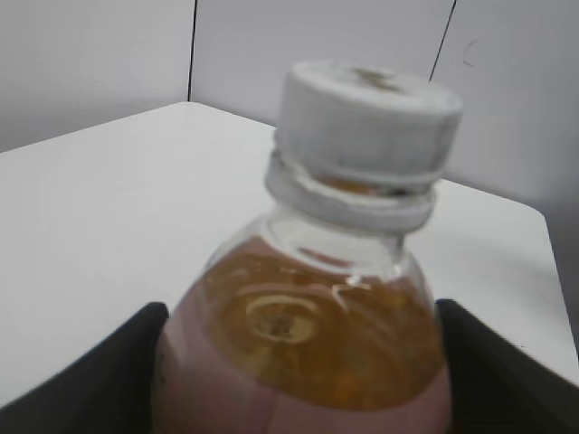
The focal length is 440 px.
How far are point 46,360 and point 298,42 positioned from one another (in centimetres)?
50.0

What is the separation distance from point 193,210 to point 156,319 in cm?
31.3

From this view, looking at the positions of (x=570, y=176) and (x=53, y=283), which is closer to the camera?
(x=53, y=283)

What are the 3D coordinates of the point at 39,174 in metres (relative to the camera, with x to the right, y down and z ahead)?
(-0.231, -0.025, 0.415)

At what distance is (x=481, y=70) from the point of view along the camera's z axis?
1.790 ft

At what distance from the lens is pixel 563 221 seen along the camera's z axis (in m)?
0.580

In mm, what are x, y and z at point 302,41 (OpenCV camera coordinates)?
(18, -220, 609)

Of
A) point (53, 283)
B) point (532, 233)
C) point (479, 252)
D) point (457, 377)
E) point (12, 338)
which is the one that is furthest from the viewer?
point (532, 233)

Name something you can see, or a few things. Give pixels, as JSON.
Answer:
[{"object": "bottle", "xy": [308, 347]}, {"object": "cap", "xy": [366, 118]}]

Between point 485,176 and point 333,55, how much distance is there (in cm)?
25.9

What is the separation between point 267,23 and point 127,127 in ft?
0.780

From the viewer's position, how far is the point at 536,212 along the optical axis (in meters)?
0.565

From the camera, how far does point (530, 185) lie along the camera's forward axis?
0.578m

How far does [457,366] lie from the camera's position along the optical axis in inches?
3.94

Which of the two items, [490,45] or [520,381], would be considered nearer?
[520,381]

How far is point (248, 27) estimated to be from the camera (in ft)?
2.063

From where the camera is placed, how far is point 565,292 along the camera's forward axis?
61.0 centimetres

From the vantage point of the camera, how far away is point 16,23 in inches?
18.50
